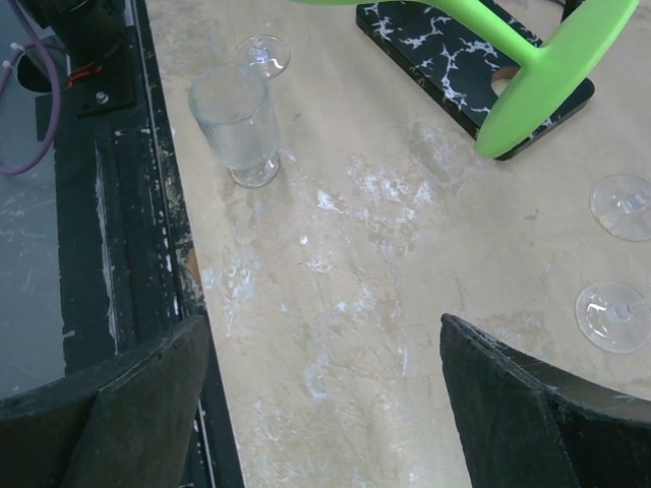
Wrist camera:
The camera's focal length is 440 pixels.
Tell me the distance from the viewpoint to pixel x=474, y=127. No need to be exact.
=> 46 centimetres
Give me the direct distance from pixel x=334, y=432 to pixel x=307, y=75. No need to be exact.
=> 39 centimetres
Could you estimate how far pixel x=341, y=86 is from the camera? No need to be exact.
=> 51 centimetres
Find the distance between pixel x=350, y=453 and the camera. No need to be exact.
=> 37 centimetres
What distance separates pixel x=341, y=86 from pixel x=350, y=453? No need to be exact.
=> 39 centimetres
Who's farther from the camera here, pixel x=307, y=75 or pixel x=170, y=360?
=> pixel x=307, y=75
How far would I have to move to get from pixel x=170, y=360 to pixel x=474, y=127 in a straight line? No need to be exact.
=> 43 centimetres
